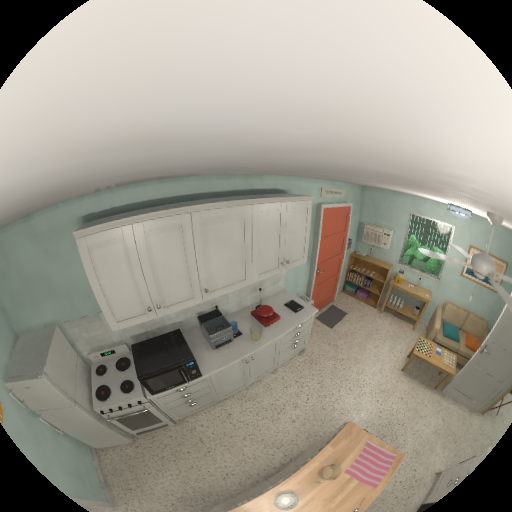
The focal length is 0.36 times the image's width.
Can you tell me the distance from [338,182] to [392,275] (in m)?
2.282

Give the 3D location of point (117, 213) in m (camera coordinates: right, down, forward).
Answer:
(-1.044, -0.320, 1.090)

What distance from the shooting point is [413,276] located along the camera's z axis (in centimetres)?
273.4

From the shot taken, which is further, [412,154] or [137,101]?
[412,154]

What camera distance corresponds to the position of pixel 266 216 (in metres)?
1.554

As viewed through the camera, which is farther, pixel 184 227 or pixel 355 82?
pixel 184 227

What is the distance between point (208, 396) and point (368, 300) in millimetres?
3624

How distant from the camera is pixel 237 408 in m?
1.693

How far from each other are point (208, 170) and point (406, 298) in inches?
165.77

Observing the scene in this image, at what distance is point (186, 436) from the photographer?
4.119 ft

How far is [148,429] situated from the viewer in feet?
3.621

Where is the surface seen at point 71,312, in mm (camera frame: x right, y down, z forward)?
(-1617, 495, 976)

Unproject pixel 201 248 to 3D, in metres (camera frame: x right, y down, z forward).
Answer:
(-0.390, -0.054, 1.278)

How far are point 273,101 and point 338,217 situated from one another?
301.7cm

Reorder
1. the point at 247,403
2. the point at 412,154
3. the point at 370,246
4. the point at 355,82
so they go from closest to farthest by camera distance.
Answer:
the point at 355,82, the point at 412,154, the point at 247,403, the point at 370,246

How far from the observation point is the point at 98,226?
78.0 cm

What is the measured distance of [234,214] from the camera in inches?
53.24

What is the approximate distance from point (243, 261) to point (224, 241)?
0.886 ft

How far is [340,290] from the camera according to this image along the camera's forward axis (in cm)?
403.1

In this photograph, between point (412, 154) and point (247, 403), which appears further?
point (247, 403)

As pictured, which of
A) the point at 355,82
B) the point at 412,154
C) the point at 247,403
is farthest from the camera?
the point at 247,403

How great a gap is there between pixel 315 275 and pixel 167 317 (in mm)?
2214

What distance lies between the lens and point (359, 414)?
55.79 inches
